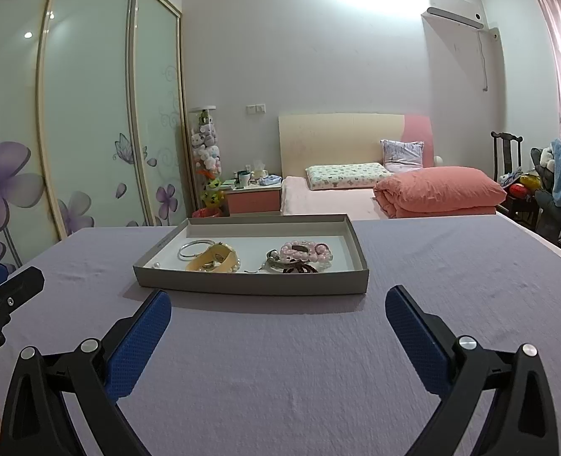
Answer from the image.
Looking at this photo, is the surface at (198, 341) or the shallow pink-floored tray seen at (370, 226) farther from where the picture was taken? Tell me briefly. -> I don't see a shallow pink-floored tray.
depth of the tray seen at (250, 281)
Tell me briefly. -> The tray seen at (250, 281) has a depth from the camera of 30.9 centimetres.
